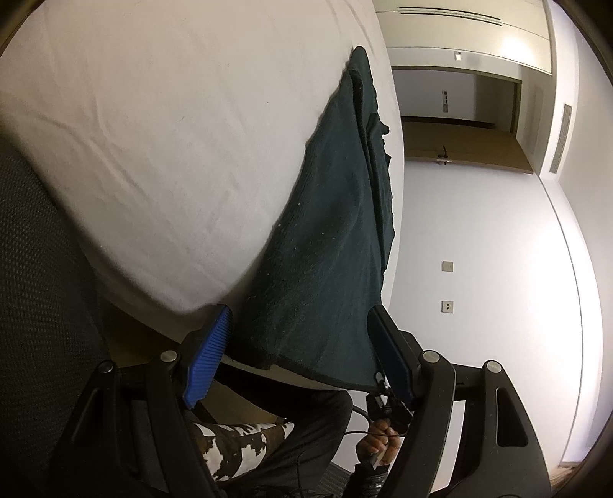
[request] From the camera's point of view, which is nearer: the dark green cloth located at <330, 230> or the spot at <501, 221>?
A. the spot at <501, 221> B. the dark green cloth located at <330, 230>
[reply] B
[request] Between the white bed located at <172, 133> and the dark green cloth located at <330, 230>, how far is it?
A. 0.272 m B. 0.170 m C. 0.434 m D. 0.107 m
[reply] B
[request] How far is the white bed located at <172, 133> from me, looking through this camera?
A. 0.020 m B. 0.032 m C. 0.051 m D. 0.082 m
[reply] D
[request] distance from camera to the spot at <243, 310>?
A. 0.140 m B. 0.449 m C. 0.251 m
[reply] A
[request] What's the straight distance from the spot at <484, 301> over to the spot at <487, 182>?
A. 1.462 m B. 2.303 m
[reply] A
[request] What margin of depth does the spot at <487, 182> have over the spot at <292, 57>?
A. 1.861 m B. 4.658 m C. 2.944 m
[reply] A
